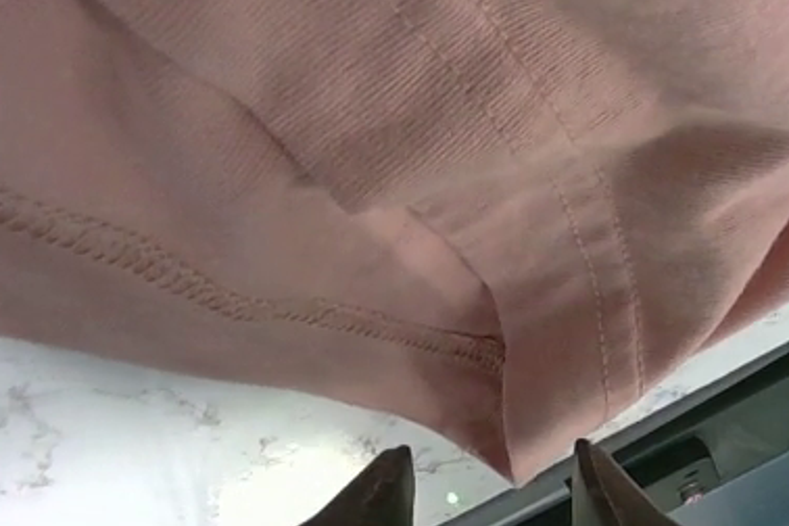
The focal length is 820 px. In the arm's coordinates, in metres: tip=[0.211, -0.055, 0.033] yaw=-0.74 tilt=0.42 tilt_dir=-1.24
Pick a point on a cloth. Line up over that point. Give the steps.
Cloth: pixel (441, 140)
Spot straight below the gripper: (444, 353)
Offset right in the picture ≈ 0.001 m
Offset up in the picture ≈ 0.070 m
Picture right, in the arm's axes = (cos(yaw), sin(yaw)) = (cos(-0.74), sin(-0.74)) = (0.738, -0.674)
Picture up, in the arm's axes = (-sin(yaw), cos(yaw)) = (0.674, 0.738)
Move = offset right × picture right + offset up × picture up = 0.001 × (0.738, -0.674) + 0.070 × (0.674, 0.738) = (0.048, 0.051) m
Goal = tip + move = (0.211, -0.055) + (0.048, 0.051) = (0.259, -0.004) m
Distance to move = √(0.048² + 0.051²) = 0.070 m
Lined up before moving (within 0.02 m)? 0.070 ≥ 0.02, so no
